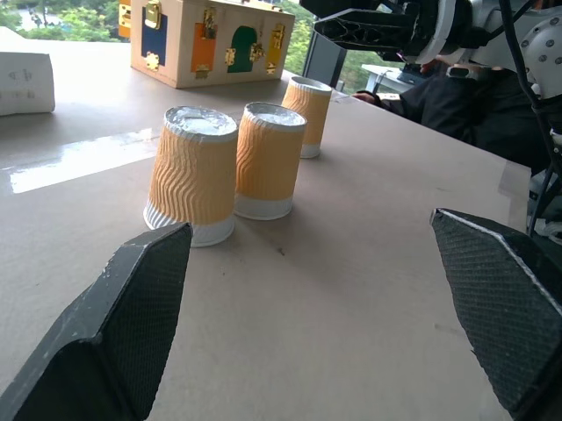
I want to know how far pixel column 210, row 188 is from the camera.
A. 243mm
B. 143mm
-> A
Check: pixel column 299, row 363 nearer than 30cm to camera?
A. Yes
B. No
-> A
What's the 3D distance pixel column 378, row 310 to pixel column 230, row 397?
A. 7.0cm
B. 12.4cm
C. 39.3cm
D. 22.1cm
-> B
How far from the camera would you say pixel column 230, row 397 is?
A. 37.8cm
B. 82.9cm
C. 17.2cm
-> C
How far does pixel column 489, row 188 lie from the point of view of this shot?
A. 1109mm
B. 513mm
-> B
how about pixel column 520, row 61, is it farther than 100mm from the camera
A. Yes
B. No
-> A
